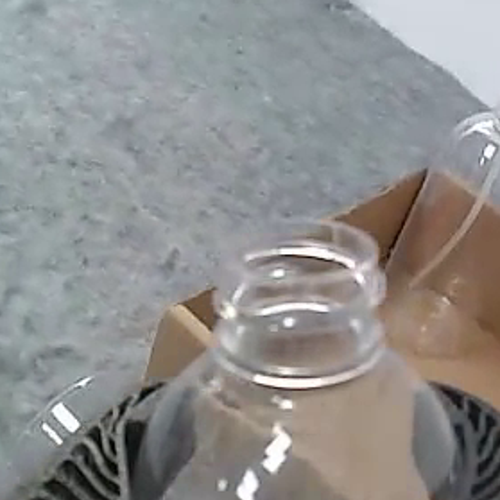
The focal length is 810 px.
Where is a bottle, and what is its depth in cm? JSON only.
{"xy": [294, 474], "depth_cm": 10.0}
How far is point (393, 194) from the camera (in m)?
0.329
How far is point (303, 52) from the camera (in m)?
0.492
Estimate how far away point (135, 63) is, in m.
0.424
